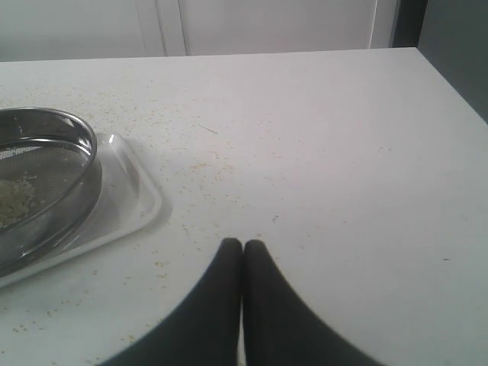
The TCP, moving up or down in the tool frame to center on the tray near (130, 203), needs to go 0.093 m down.
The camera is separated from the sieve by 0.424 m.
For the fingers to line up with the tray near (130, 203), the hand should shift 0.110 m to the left.
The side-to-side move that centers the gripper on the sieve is 0.212 m to the left.
